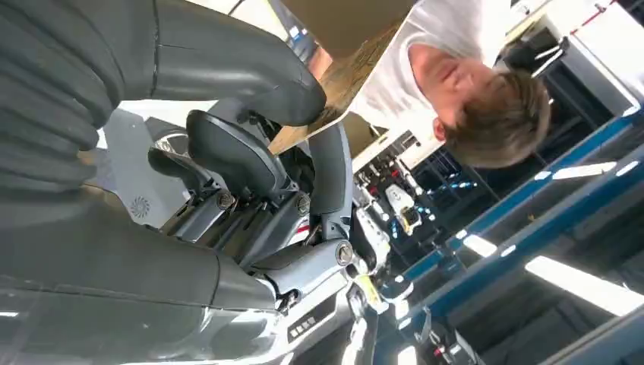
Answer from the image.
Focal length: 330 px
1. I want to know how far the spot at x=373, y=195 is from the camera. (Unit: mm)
approximately 4218 millimetres
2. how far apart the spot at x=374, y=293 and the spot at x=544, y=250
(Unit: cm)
approximately 243.3 centimetres
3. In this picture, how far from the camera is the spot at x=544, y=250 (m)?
approximately 3.420 metres
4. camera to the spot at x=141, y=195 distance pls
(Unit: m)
approximately 1.386 metres
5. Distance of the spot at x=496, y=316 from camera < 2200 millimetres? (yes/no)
no
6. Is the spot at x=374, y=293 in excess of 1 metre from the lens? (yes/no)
yes
